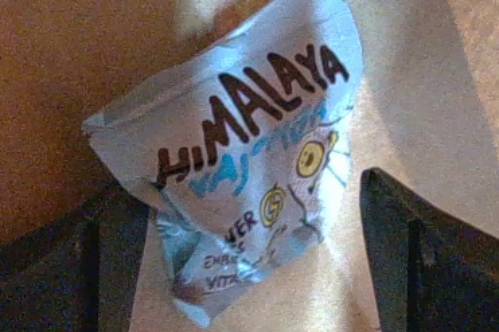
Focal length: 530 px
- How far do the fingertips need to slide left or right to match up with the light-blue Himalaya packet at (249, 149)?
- left: 1 millimeter
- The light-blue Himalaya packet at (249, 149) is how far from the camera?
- about 138 millimeters
